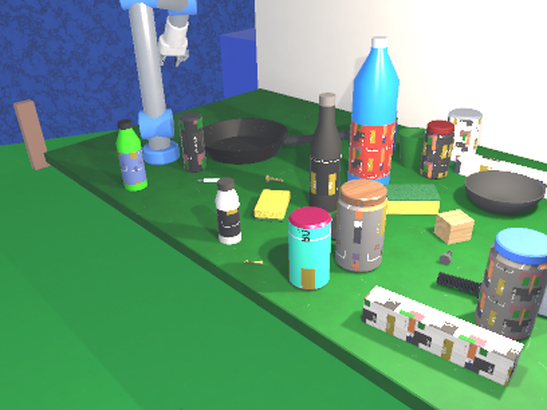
Q1. Give me the depth of the jar at (x=515, y=282). A rough figure will do. Spell it out.
A1. Sixty-seven centimetres.

Q2. How far into the scene is point (x=145, y=99), counting from the camera? A rough figure will do. Spell it out.
A2. One hundred twenty-four centimetres.

Q3. I'm trying to figure out if point (x=133, y=287) or the bottle at (x=228, y=212) is closer to the camera. Which?
A3. The bottle at (x=228, y=212).

Q4. If you measured straight from the can at (x=464, y=130) to the bottle at (x=228, y=212) with a ruler, what would you get? A rough figure will do. Spell it out.
A4. Sixty-two centimetres.

Q5. the depth at point (x=319, y=192)? A rough figure will do. Spell it out.
A5. One hundred three centimetres.

Q6. What's the length of the vector from the jar at (x=515, y=282) to point (x=145, y=99)? A rough figure will do. Spell it out.
A6. Ninety-one centimetres.

Q7. depth from camera for the can at (x=464, y=130)
A rough figure will do. Spell it out.
A7. One hundred twenty-one centimetres.

